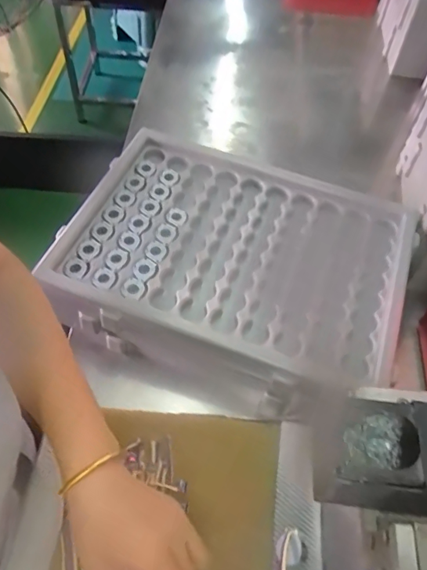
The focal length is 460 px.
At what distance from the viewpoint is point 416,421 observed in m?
0.287

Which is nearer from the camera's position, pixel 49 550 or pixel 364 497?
pixel 364 497

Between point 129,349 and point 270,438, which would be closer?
point 270,438

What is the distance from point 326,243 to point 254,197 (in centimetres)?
12.2

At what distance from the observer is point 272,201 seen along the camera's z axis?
0.626m

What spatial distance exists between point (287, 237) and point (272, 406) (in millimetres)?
207

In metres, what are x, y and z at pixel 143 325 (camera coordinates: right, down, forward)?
(-0.075, 0.043, 0.489)

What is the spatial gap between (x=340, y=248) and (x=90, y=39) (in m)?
2.320

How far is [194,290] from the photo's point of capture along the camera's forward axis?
20.71 inches

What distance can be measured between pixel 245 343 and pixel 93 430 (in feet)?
0.580

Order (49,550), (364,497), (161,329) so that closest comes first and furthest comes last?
(364,497) → (49,550) → (161,329)

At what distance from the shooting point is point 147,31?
244.3cm

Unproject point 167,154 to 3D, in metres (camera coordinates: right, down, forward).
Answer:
(-0.065, -0.183, 0.648)

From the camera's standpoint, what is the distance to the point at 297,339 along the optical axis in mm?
491

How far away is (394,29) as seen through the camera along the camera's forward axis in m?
1.005

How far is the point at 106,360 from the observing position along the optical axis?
0.568 metres

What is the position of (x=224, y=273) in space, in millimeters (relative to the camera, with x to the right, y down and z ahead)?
(13, -14, 553)

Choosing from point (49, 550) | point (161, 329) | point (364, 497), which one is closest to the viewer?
point (364, 497)

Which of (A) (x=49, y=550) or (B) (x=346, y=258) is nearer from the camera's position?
(A) (x=49, y=550)

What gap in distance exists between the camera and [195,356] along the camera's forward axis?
0.506m

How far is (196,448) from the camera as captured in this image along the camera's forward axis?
432 mm

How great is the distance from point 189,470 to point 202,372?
0.123 metres

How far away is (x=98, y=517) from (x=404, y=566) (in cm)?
19.0
